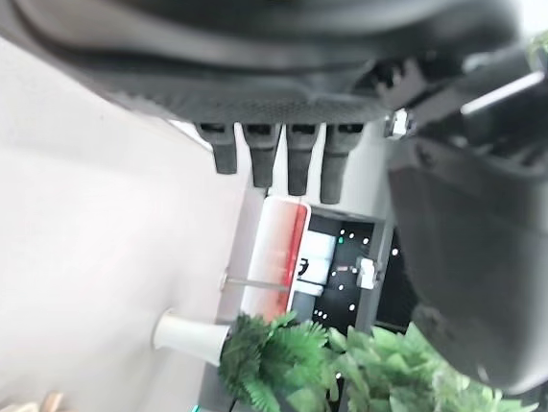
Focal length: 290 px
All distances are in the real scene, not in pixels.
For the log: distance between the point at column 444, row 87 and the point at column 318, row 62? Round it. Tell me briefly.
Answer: I get 1 in.
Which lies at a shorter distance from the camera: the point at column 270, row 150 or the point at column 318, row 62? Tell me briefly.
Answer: That's the point at column 318, row 62.
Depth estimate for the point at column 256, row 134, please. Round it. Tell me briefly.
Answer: I'd say 4 in.
